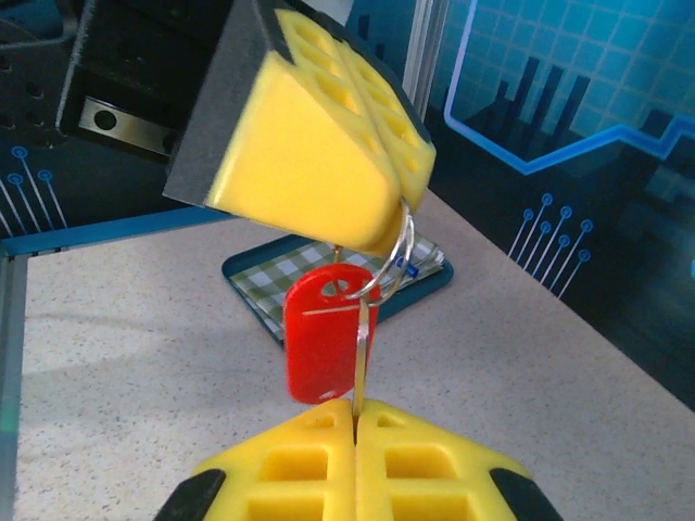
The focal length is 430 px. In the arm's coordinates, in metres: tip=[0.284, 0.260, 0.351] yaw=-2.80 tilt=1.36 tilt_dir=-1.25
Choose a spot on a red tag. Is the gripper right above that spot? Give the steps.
Red tag: pixel (324, 339)
Where the gripper would land: below the image
Error right in the image ≈ -0.008 m
Error up in the image ≈ 0.018 m
Image right, in the arm's axes = (cos(yaw), sin(yaw)) = (cos(-2.80), sin(-2.80)) = (-0.942, -0.335)
Image up, in the arm's axes = (-sin(yaw), cos(yaw)) = (0.335, -0.942)
Move = error right × image right + error up × image up = -0.008 × (-0.942, -0.335) + 0.018 × (0.335, -0.942) = (0.014, -0.014) m
Goal = tip + move = (0.284, 0.260) + (0.014, -0.014) = (0.298, 0.246) m
Distance to move = √(0.014² + (-0.014)²) = 0.01980 m
Lined up (within 0.02 m)? 0.01980 < 0.02, so yes
